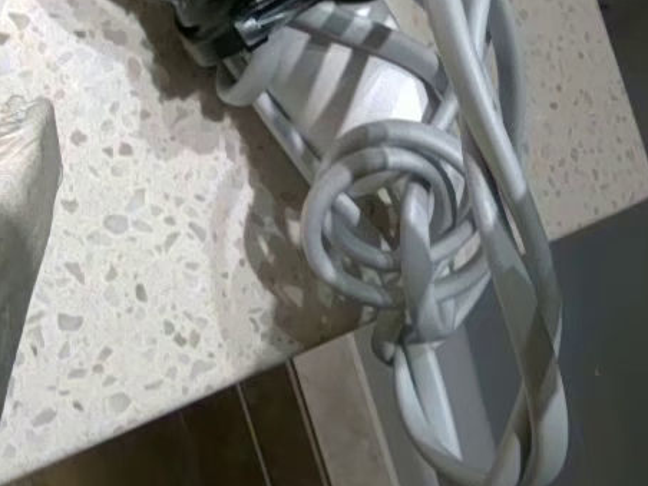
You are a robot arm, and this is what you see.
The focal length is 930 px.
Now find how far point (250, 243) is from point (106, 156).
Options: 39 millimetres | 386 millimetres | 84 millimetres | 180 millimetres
39 millimetres
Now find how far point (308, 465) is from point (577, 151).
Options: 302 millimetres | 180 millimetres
302 millimetres
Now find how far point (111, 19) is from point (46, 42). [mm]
17 millimetres
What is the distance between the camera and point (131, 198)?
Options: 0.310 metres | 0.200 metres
0.200 metres
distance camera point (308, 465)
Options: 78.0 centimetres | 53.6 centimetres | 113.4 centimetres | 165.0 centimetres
53.6 centimetres
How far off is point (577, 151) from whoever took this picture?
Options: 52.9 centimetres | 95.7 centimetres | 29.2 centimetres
29.2 centimetres
